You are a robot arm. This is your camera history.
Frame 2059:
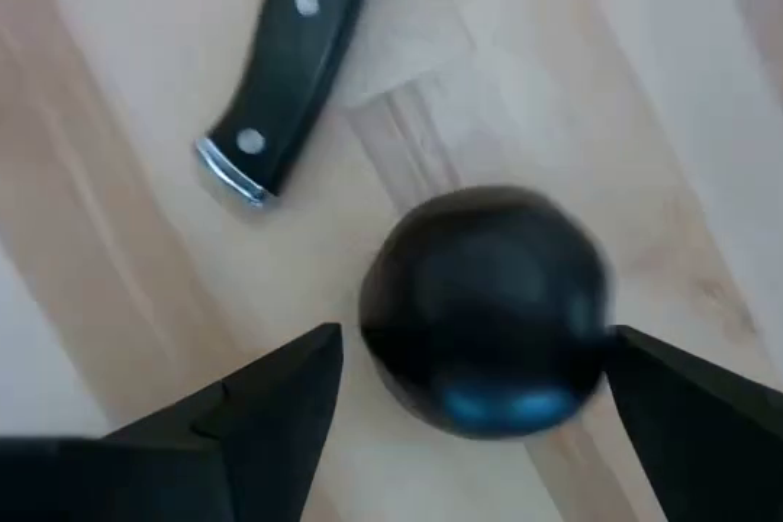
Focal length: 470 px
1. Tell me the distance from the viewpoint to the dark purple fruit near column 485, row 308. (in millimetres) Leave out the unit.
87
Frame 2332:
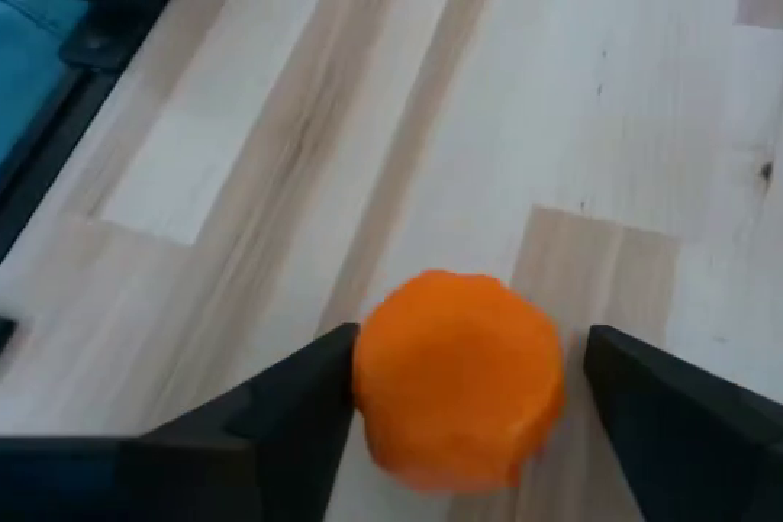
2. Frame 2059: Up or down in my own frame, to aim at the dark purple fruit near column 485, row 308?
up
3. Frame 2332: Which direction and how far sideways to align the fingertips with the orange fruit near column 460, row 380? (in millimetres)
6 left
